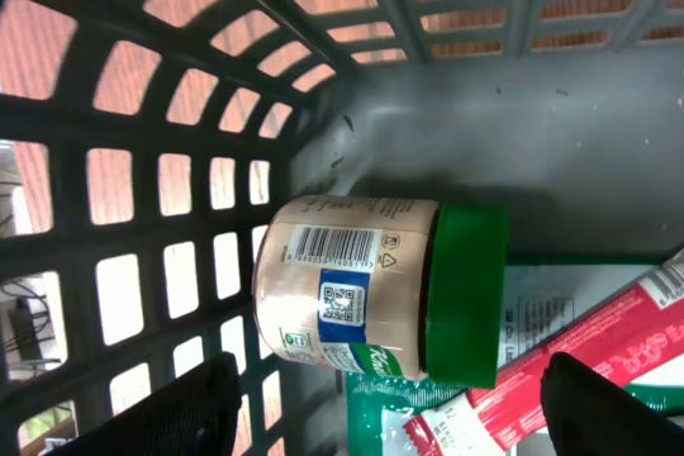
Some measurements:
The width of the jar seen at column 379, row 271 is 8 cm.
